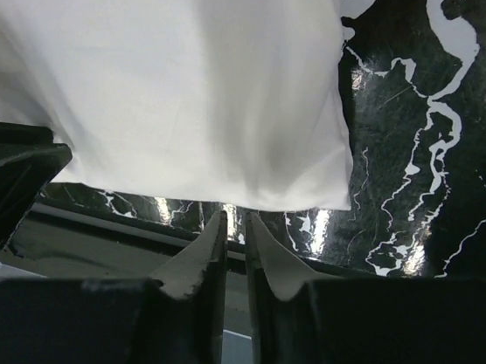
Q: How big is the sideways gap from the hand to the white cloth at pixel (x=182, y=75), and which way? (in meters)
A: left by 0.020
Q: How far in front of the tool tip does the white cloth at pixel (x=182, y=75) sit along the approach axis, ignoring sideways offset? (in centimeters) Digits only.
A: 3.4
